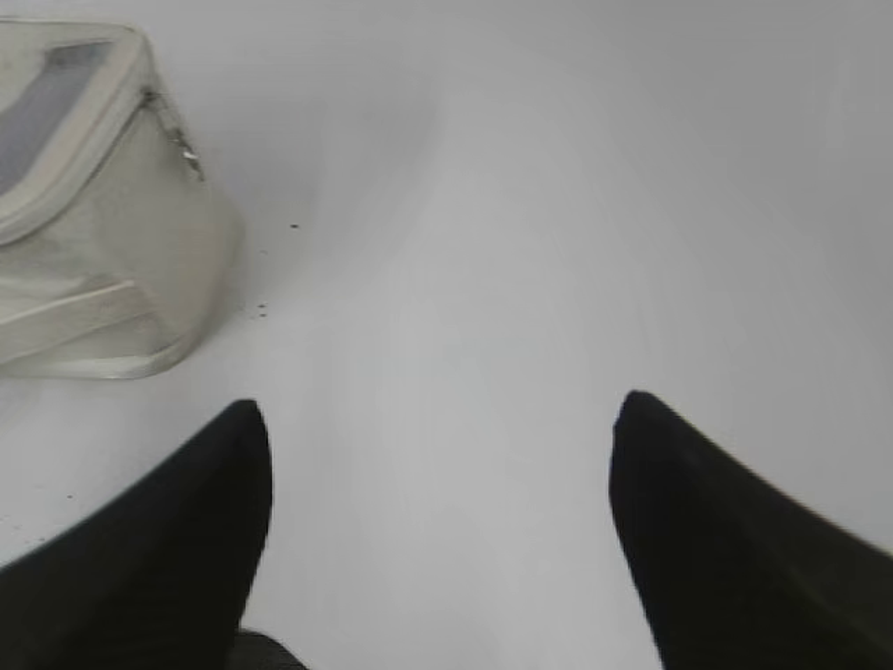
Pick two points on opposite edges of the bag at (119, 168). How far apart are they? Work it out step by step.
Actual size ≈ 19.0 cm
Edges: (119, 27), (119, 377)
Size in pixels = 377 − 27 = 350 px
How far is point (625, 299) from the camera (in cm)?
40.7
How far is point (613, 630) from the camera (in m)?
0.31
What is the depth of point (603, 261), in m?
0.42
